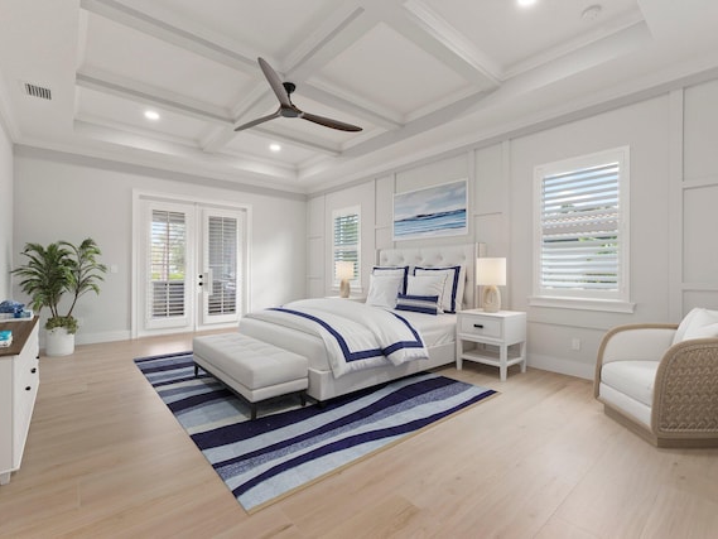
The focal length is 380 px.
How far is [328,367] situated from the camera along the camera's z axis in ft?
9.15

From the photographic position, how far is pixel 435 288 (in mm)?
4180

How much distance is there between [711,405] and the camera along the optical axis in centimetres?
205

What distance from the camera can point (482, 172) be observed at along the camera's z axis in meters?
4.25

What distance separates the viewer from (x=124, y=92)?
3.77 meters

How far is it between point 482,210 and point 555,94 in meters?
1.36

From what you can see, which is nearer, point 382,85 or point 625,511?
point 625,511

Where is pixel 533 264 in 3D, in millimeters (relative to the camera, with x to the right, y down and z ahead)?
(1796, -51, 3776)

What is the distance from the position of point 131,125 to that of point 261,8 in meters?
3.14

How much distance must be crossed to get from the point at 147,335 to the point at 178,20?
4336 mm

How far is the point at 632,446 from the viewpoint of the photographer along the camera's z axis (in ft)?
7.04

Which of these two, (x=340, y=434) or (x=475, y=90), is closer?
(x=340, y=434)

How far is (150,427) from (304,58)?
2988mm

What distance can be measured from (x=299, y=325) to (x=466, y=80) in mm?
2755

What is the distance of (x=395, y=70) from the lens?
136 inches

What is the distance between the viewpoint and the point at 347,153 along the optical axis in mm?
5462

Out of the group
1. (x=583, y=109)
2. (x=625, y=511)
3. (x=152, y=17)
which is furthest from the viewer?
(x=583, y=109)

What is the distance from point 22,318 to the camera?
306 cm

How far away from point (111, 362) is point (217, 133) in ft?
9.76

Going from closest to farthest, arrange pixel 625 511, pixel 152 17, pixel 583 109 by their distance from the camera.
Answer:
pixel 625 511
pixel 152 17
pixel 583 109

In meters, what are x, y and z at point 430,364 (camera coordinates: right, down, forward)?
(0.70, 0.91, 3.58)

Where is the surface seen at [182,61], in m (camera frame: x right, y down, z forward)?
(-1.55, -1.84, 3.38)

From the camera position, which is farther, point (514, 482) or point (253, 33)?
point (253, 33)
